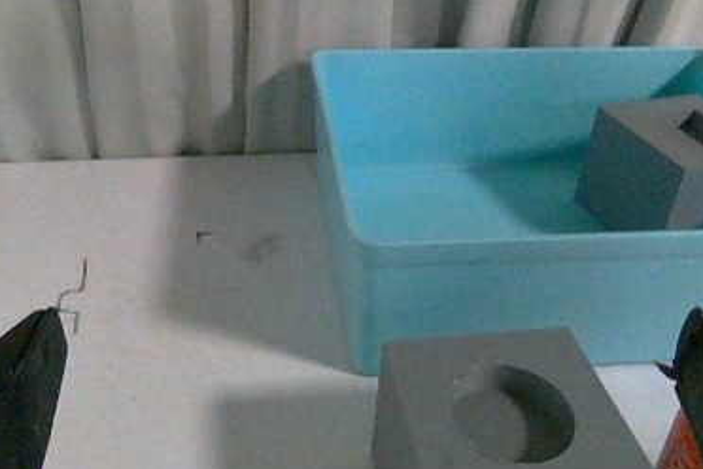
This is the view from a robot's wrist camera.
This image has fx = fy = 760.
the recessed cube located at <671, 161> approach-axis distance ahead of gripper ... 33.7 cm.
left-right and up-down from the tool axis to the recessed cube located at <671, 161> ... Right 23.8 cm / down 17.2 cm.
